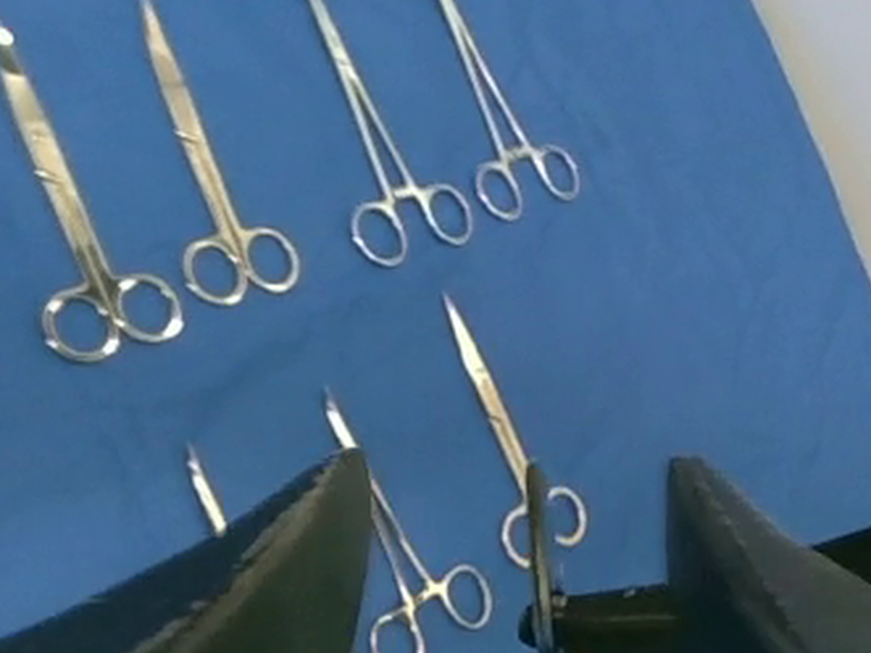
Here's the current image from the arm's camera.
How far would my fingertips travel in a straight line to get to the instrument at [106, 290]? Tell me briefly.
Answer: 296 mm away.
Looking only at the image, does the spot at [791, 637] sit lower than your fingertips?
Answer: Yes.
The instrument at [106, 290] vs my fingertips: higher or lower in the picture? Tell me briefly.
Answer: The instrument at [106, 290] is higher in the picture.
